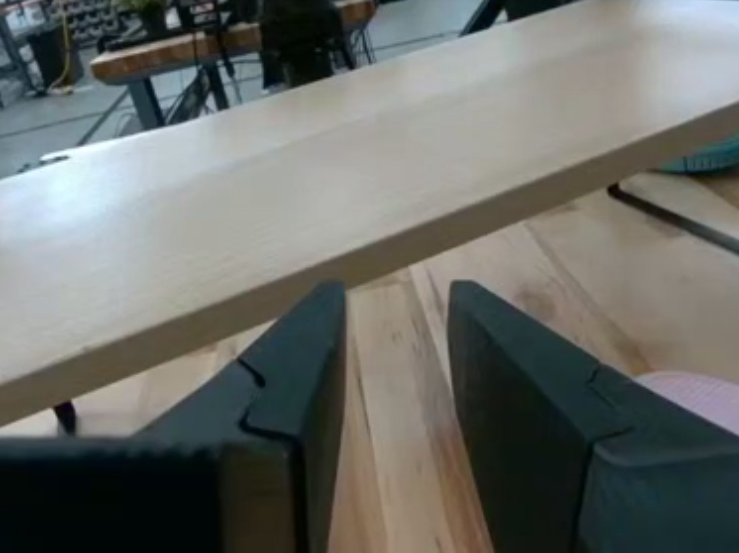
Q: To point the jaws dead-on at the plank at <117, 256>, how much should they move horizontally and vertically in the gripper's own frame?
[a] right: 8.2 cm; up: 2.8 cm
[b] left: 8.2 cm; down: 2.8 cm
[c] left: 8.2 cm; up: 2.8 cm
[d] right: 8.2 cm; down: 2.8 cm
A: [b] left: 8.2 cm; down: 2.8 cm
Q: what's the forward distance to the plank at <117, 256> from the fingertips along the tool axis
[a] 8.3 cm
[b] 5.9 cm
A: [a] 8.3 cm
